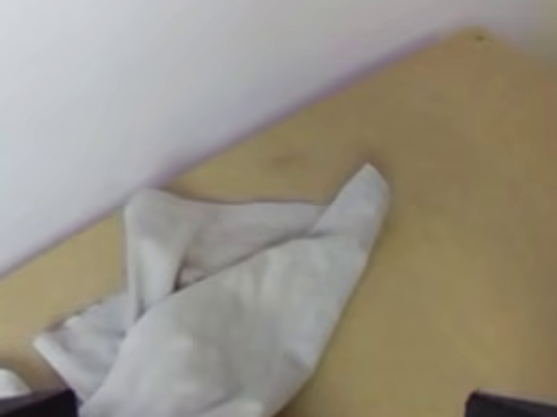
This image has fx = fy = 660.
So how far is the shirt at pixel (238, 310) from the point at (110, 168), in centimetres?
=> About 17.3 centimetres apart.
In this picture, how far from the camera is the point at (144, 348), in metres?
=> 0.389 metres or so.
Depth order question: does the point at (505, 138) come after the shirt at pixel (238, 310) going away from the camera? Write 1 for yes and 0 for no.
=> 1
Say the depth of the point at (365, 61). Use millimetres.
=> Looks like 684 millimetres.
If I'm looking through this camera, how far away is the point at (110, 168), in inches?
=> 20.5 inches.
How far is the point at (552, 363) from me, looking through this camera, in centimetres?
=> That's 41.3 centimetres.
